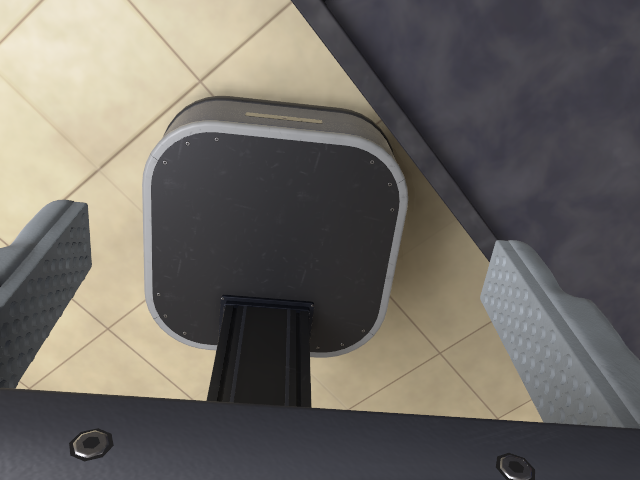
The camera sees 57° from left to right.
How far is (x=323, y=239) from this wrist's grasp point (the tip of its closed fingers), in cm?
92.2

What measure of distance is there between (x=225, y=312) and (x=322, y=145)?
0.362 metres

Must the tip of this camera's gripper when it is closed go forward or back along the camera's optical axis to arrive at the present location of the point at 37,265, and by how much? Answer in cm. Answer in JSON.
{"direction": "back", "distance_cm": 3.9}

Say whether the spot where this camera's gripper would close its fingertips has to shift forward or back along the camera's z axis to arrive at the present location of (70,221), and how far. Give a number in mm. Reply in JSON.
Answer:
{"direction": "back", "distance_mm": 20}

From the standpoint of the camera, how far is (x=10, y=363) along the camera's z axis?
114 millimetres

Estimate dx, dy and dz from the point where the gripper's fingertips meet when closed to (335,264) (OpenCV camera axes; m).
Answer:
(0.037, 0.043, 0.947)

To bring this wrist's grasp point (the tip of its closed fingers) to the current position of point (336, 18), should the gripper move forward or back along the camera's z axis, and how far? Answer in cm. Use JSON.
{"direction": "forward", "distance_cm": 27.8}

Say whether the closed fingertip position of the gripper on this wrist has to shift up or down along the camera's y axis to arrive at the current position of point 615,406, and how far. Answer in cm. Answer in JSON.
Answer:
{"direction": "down", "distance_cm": 2.6}

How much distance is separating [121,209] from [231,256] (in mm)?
371

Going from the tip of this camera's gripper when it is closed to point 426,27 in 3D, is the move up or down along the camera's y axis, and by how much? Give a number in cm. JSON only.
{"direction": "up", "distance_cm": 16.6}

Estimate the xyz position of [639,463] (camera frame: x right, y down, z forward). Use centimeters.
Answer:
(4.1, 2.8, 7.4)

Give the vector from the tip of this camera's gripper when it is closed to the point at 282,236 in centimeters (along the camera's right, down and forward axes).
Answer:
(-6.2, -1.0, 91.6)

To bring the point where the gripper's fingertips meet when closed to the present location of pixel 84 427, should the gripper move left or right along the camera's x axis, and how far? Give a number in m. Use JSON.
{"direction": "left", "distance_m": 0.021}

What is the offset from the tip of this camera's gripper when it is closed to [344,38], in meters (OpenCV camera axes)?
(0.025, -0.153, 0.271)

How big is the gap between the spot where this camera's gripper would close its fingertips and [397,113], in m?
0.323

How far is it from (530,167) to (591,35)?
112 mm

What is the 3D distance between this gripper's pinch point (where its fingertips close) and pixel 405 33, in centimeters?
33.5

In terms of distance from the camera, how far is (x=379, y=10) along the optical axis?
440 millimetres

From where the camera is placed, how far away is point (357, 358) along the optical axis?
1530mm

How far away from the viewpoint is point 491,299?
16.1 centimetres
